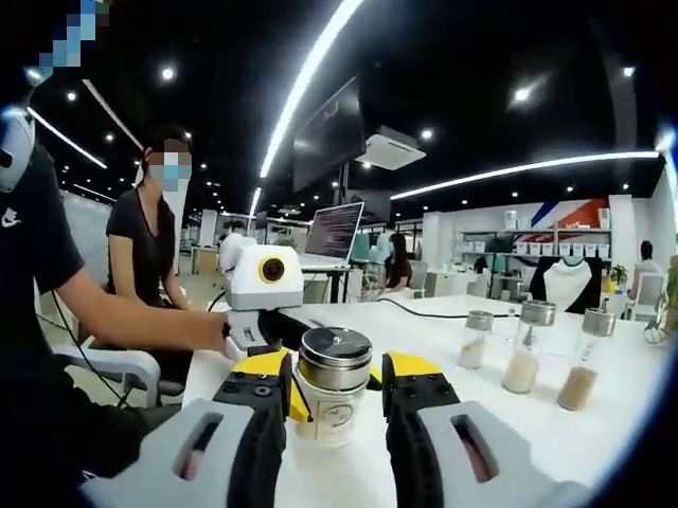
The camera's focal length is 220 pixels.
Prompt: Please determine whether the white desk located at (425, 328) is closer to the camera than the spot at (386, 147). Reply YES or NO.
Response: YES

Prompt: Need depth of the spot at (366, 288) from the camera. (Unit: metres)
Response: Approximately 2.49 m

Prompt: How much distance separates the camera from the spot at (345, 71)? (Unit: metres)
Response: Approximately 1.90 m

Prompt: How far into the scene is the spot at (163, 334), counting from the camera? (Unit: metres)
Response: Approximately 0.22 m

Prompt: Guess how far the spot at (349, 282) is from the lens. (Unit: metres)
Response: Approximately 2.27 m

